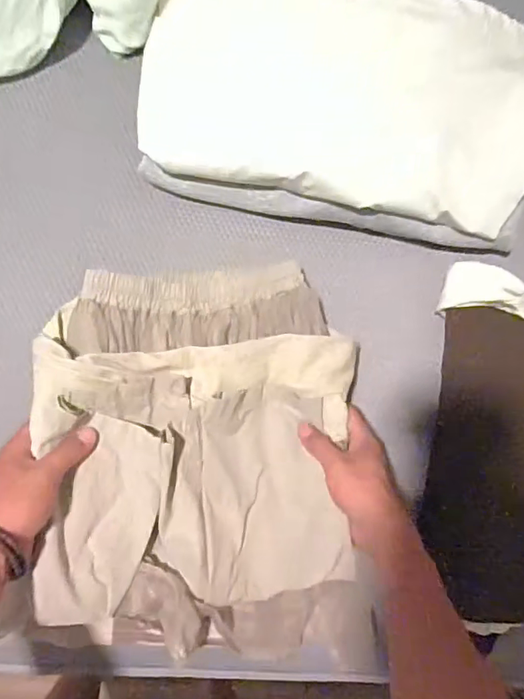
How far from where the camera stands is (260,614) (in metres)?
0.557

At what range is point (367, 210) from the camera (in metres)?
0.557

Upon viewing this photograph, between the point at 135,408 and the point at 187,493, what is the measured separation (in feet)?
0.326

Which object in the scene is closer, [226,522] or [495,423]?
[226,522]

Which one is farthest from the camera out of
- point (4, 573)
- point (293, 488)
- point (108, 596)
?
point (293, 488)

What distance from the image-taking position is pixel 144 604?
49.8cm

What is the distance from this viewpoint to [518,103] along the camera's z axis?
0.553 meters

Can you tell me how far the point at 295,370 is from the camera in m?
0.532

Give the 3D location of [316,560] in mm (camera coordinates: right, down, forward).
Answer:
(57, 219, 533)

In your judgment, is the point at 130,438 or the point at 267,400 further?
the point at 267,400

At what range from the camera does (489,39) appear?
0.555 meters

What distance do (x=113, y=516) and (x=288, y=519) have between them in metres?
0.177

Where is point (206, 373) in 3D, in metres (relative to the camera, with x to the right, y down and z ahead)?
(-0.058, 0.025, 0.534)

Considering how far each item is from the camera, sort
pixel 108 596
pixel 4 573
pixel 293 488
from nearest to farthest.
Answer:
pixel 4 573, pixel 108 596, pixel 293 488

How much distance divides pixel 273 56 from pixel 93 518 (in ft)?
1.687

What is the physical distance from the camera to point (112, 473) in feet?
1.627

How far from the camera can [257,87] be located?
56.5cm

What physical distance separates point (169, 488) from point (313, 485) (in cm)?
14.8

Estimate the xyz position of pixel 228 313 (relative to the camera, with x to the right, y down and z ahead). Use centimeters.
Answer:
(-3.7, -3.8, 55.5)

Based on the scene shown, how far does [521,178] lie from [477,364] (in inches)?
8.12

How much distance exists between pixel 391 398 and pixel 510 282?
0.589 feet

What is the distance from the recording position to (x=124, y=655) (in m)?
0.529

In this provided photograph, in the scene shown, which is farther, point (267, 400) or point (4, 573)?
point (267, 400)
